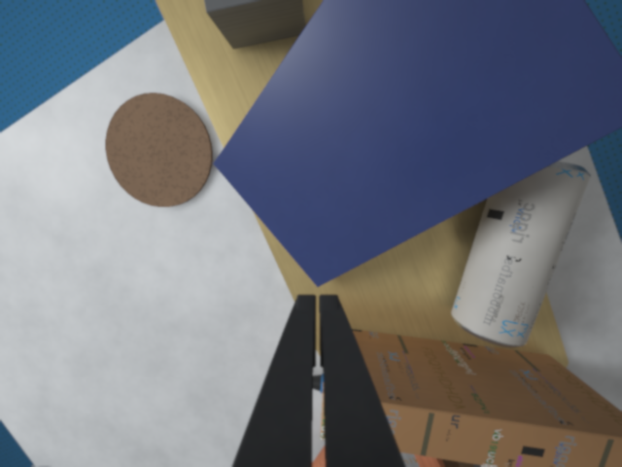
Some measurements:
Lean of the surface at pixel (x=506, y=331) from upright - 83°
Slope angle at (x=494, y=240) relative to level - 62°
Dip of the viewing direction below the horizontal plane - 79°
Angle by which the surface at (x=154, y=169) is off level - 0°
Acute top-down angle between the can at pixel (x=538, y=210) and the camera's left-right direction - 79°
